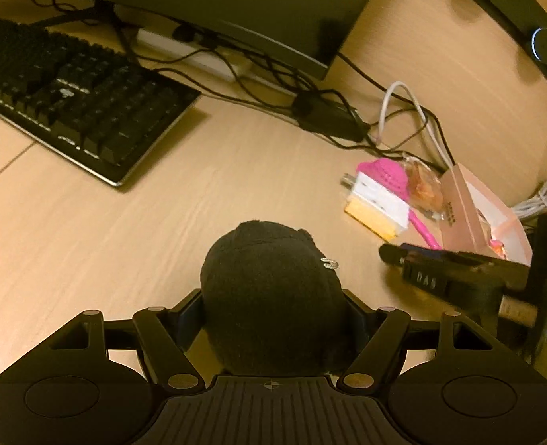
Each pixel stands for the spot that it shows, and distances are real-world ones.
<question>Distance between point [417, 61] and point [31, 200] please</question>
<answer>0.487 meters</answer>
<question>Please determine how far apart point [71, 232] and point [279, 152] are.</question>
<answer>0.226 meters</answer>
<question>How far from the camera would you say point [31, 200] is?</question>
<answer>0.169 meters</answer>
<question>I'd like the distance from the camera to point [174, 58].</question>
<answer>0.360 meters</answer>
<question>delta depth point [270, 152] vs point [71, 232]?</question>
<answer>0.148 meters</answer>
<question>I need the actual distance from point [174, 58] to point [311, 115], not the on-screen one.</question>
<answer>0.204 meters</answer>
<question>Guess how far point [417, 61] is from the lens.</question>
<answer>0.364 meters</answer>
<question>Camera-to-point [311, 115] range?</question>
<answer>0.370 meters</answer>
